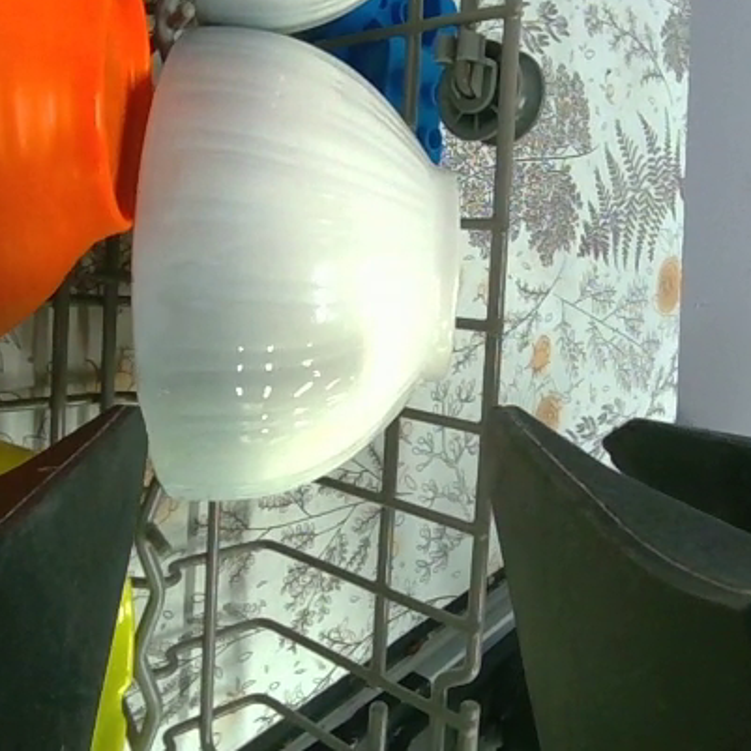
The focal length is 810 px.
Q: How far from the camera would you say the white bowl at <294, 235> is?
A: 15.7 centimetres
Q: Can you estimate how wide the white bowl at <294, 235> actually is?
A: 7.0 centimetres
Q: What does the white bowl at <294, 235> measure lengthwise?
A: 10.0 centimetres
